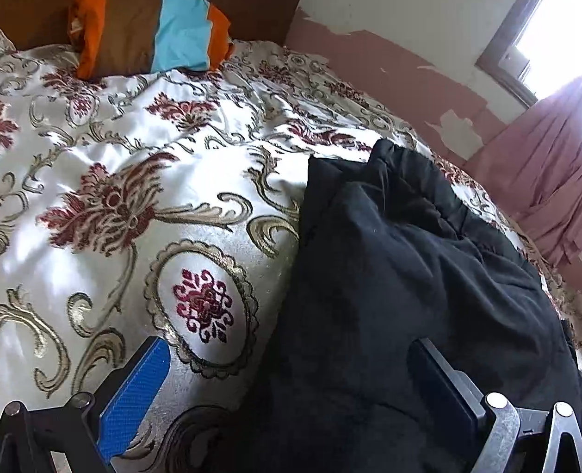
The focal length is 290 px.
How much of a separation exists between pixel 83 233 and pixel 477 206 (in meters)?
0.958

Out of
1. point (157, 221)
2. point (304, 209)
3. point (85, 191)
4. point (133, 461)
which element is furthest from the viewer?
point (85, 191)

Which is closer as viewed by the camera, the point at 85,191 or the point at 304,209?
the point at 304,209

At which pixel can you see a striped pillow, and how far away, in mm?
[150,32], 489 mm

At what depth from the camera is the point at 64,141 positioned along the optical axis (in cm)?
27.9

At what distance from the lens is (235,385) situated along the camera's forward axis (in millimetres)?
135

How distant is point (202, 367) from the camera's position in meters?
0.128

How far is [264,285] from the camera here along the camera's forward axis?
16.5cm

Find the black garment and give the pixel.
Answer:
(390, 287)

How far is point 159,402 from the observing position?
107mm

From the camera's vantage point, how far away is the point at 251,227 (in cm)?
18.7

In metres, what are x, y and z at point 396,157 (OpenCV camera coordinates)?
(0.084, -0.065, 0.213)

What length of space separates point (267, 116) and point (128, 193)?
18.43 inches

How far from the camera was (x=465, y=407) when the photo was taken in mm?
60

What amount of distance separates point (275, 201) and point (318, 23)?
4.402ft

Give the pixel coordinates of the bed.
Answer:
[38,222]

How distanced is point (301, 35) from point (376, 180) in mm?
1364

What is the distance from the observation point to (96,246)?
0.184 m

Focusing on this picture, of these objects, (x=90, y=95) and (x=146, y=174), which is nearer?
(x=146, y=174)

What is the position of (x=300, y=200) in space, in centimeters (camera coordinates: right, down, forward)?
(0.8, -2.9, 23.3)
